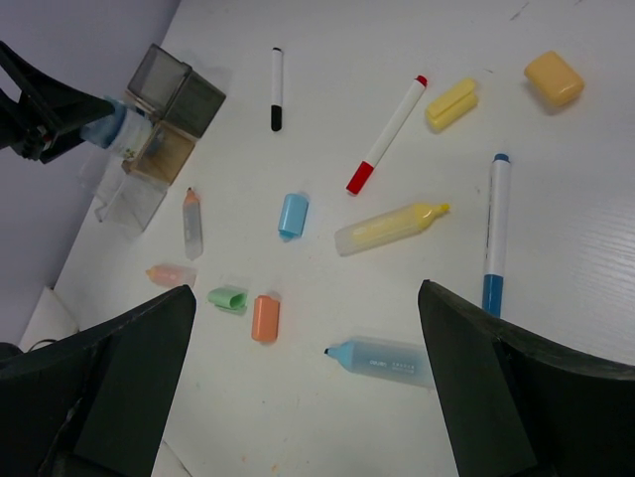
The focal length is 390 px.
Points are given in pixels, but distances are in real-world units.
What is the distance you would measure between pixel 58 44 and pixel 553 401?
2.694 feet

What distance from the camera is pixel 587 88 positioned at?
0.274m

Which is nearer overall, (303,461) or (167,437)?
(303,461)

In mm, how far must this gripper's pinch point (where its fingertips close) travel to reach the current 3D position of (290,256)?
248

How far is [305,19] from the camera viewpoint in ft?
1.608

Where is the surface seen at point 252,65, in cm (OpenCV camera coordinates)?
(-9.1, -24.0, 53.1)

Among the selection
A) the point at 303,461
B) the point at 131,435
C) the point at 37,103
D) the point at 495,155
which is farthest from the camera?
the point at 37,103

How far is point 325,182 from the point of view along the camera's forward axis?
39.5 centimetres

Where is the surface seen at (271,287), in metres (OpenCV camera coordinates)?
(-0.049, 0.047, 0.399)

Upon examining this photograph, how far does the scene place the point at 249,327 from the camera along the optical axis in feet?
1.320

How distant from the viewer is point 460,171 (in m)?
0.313

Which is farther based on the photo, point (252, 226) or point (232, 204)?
point (232, 204)

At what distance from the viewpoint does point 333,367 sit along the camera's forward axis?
0.333 metres

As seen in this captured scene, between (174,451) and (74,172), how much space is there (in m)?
0.540

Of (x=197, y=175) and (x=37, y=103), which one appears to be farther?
(x=197, y=175)

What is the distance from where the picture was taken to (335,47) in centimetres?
44.2

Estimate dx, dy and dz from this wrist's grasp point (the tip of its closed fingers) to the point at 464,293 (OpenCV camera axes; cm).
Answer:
(11.1, 1.9, 13.7)

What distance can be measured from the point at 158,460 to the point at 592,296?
17.53 inches

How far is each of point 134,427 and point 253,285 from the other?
315mm

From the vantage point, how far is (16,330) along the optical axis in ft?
2.356

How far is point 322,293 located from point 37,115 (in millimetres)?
359

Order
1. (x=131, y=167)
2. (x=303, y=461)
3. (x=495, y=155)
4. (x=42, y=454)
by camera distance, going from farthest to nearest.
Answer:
(x=131, y=167), (x=303, y=461), (x=495, y=155), (x=42, y=454)

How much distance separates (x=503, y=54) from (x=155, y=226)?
0.478 m

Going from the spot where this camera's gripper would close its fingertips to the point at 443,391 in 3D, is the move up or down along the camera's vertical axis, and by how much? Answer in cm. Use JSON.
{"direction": "down", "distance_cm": 2.7}

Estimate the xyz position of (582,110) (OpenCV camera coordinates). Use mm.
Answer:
(185, -91, 272)

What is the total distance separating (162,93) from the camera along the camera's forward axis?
2.078 feet

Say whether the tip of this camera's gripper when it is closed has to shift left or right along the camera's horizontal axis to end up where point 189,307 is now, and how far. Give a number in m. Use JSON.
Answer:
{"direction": "left", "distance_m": 0.042}
